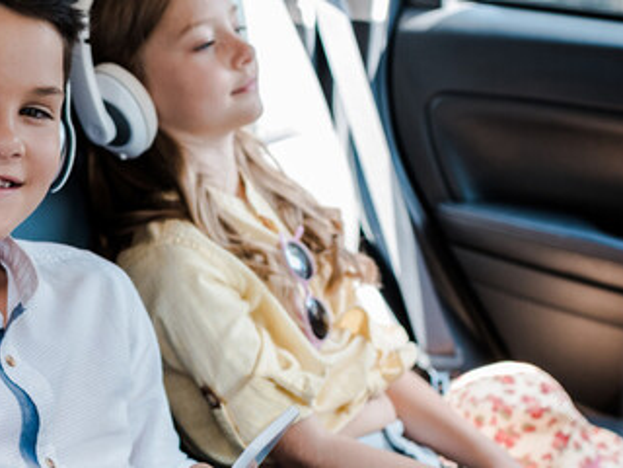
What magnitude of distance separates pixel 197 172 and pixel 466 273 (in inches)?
18.0

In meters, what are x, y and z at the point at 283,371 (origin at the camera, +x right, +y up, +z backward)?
(-0.03, -0.13, -1.17)

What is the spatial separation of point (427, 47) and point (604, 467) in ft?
1.79

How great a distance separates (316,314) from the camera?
1.27m

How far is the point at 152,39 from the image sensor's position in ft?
3.75

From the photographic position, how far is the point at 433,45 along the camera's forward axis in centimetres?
149

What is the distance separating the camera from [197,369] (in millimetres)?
1134

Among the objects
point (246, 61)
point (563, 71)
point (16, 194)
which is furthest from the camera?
point (563, 71)

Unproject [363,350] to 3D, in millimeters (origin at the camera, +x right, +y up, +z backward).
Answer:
(56, -127, -1326)

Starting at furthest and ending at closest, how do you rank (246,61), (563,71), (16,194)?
1. (563,71)
2. (246,61)
3. (16,194)

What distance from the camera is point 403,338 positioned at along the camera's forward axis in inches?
55.7

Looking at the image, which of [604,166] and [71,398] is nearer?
[71,398]

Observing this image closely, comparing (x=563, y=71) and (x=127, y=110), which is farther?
(x=563, y=71)

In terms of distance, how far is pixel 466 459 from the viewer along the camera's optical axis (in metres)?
1.35

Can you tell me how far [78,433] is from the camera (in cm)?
99

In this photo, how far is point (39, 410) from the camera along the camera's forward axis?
37.6 inches

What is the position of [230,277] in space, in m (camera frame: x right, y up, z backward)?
(-0.08, -0.04, -1.17)

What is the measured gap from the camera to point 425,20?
147 cm

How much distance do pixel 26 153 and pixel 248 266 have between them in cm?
31

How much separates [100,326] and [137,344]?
0.04 m

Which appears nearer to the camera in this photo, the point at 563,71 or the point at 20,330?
the point at 20,330

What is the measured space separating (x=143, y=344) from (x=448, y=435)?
431 millimetres

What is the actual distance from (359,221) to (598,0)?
0.37 metres
